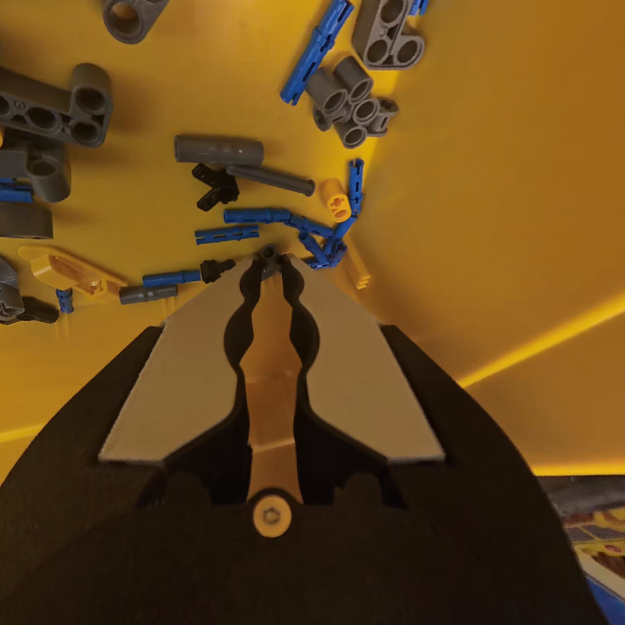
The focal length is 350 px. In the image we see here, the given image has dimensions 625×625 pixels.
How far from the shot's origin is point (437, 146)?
0.288 feet

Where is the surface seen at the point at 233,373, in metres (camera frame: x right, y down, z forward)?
(-0.019, 0.014, 0.080)

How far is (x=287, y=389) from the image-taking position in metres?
0.148

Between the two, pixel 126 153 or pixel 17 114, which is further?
pixel 126 153

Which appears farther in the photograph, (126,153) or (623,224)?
(126,153)

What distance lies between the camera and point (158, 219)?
0.110 meters

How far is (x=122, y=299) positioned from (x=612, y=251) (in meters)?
0.151

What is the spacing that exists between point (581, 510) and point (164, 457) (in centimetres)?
9.7

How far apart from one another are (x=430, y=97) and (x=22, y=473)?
0.381ft

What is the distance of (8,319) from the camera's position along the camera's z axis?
0.128 meters

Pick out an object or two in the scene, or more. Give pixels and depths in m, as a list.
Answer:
- yellow bin (511,146): 0.070 m

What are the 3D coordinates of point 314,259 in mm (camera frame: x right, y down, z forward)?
(-1, -25, 159)

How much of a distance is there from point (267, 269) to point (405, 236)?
6.1 cm

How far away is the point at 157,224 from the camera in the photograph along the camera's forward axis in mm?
112

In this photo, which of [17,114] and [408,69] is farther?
[408,69]

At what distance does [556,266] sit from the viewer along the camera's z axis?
6.9cm

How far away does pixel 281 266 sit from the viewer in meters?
0.139

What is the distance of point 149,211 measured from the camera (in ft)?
0.346
